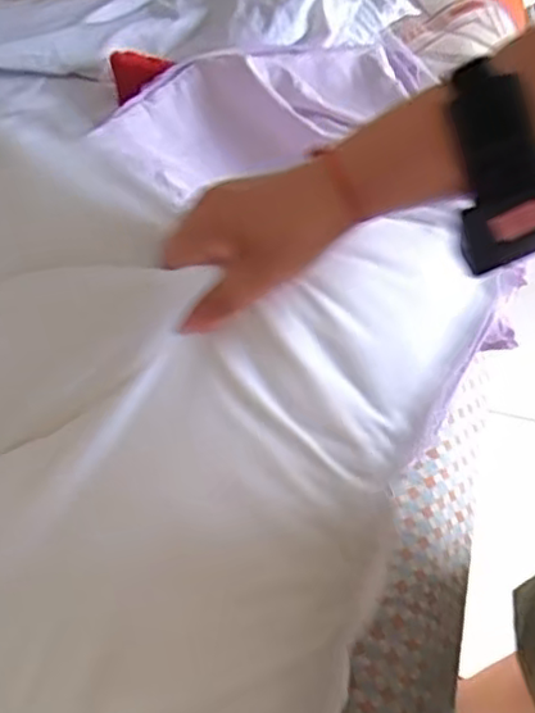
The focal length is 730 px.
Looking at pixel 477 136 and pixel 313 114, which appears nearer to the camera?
pixel 477 136

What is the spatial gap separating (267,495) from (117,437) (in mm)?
99

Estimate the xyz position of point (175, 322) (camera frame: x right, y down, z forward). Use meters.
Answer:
(-0.055, -0.018, 0.429)

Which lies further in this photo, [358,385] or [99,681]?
[358,385]

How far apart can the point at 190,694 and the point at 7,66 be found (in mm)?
894

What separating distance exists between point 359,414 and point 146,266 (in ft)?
0.535

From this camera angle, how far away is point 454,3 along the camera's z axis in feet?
3.897

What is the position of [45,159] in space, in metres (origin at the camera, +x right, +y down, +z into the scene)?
(-0.147, -0.126, 0.491)

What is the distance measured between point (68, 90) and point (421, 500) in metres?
0.709

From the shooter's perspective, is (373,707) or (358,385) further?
(373,707)

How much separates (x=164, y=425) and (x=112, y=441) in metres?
0.033

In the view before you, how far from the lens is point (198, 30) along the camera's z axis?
1064 millimetres

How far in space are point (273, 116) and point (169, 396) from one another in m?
0.579

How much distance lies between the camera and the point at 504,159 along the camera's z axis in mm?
407

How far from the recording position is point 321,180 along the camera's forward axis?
1.382 ft

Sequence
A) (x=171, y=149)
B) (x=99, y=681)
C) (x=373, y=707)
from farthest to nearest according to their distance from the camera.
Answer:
(x=171, y=149), (x=373, y=707), (x=99, y=681)

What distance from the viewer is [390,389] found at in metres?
0.492

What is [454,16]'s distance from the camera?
3.838 ft

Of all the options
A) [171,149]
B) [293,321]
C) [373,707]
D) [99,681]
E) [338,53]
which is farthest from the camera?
[338,53]

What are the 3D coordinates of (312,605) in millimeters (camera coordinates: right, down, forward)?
(27, 156, 439)

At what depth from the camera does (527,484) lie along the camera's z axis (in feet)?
4.749

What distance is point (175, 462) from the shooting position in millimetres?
435

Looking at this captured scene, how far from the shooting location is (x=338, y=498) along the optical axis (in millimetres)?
467
